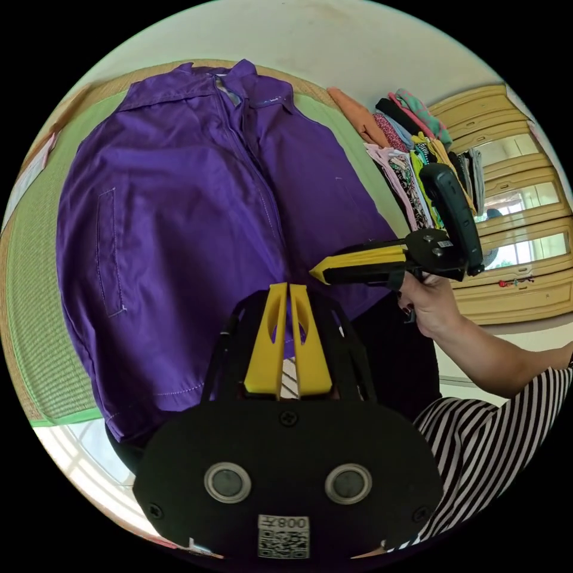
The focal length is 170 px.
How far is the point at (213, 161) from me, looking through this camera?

24 centimetres.

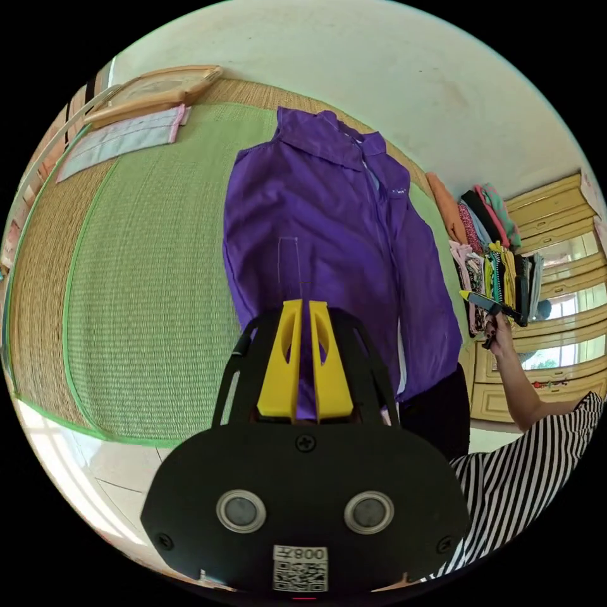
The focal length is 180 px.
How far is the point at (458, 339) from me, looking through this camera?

59 centimetres.

